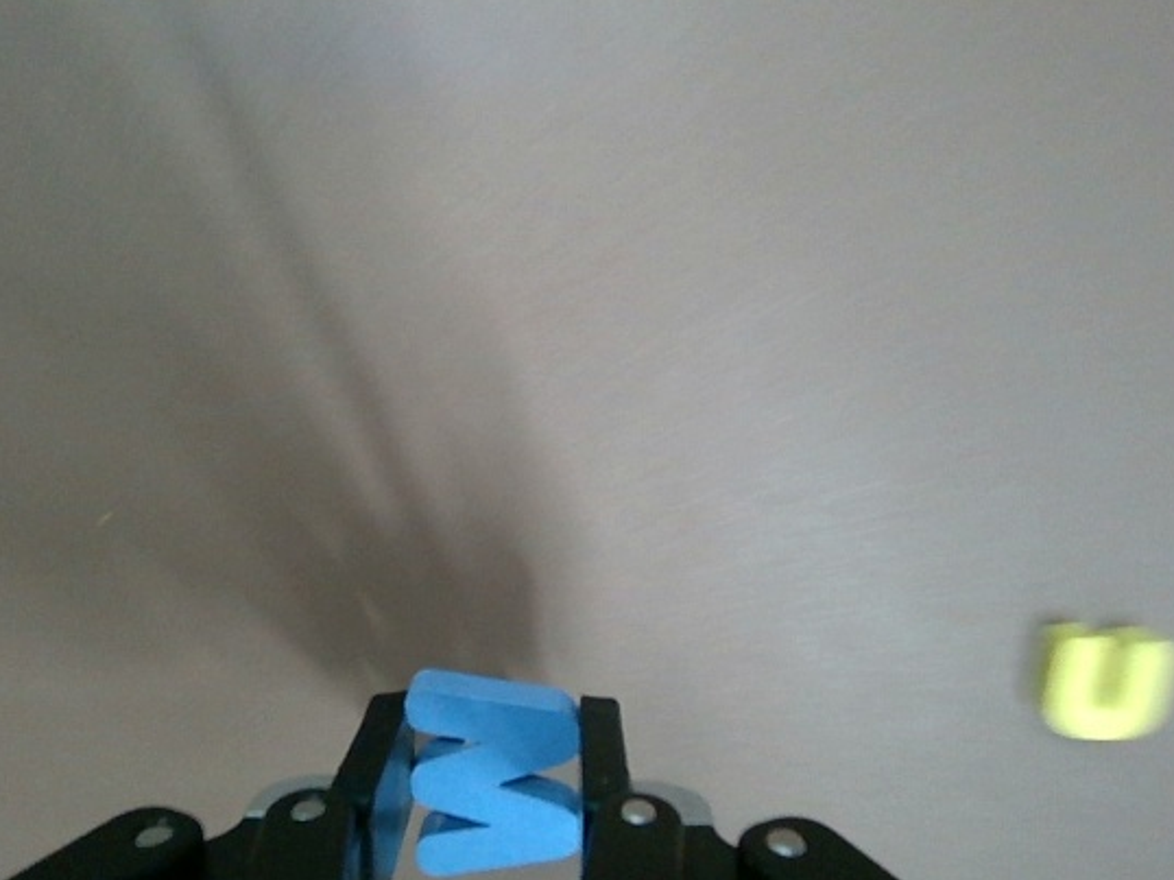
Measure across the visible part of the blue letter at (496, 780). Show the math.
True span: about 3.6 cm
Edges: (486, 678), (506, 867)
Span in the image = sqrt((506 - 486)^2 + (867 - 678)^2) = 190 px
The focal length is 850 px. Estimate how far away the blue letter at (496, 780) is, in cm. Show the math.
Depth = focal length * true span / span in the image = 850 * 3.6 / 190 = 16.1 cm
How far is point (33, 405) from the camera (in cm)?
16.6
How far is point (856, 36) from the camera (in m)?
0.162
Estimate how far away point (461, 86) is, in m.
0.160
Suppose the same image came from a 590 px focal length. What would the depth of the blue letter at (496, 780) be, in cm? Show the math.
Depth = focal length * true span / span in the image = 590 * 3.6 / 190 = 11.2 cm
